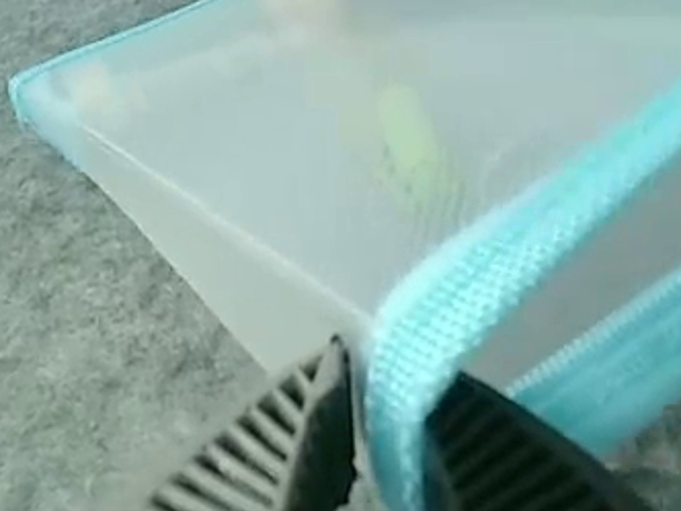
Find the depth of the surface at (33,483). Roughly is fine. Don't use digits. twenty-three centimetres
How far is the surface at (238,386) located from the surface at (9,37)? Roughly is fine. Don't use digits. seventeen centimetres
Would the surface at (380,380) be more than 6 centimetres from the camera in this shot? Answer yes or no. yes
